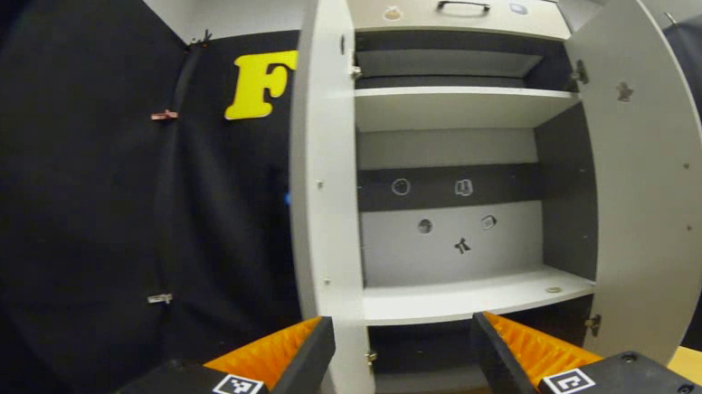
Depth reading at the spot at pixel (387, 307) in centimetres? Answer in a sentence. The spot at pixel (387, 307) lies at roughly 52.8 cm from the camera.
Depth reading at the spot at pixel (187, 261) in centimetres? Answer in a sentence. From the look of it, the spot at pixel (187, 261) is 97.4 cm from the camera.
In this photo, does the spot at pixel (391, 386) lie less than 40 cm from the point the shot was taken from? no
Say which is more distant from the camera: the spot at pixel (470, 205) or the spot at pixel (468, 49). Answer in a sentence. Comparing the spot at pixel (468, 49) and the spot at pixel (470, 205), the more distant object is the spot at pixel (470, 205).
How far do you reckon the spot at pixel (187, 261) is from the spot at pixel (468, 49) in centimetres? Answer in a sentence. The vector from the spot at pixel (187, 261) to the spot at pixel (468, 49) has a length of 120.2 cm.
